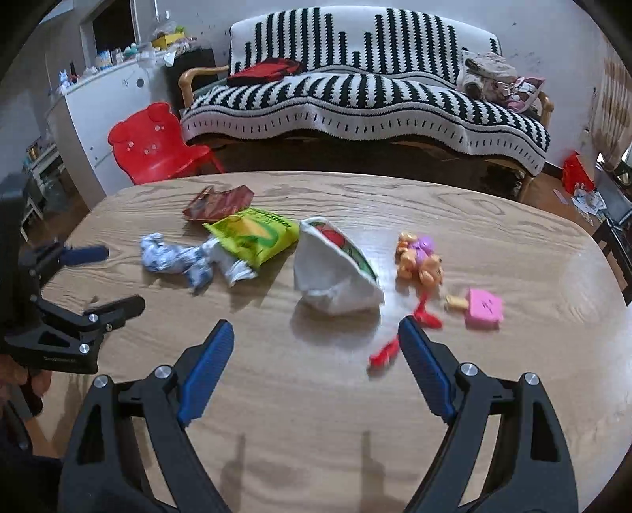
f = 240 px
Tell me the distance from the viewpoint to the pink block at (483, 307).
0.183 meters, roughly.
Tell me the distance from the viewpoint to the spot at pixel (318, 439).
0.140 meters, roughly.
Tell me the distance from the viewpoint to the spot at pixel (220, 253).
0.230 meters, roughly.
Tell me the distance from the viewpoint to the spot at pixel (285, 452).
0.134 meters, roughly.
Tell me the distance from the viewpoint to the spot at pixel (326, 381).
0.171 meters, roughly.
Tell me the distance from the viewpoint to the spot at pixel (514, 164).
0.695 meters, roughly.
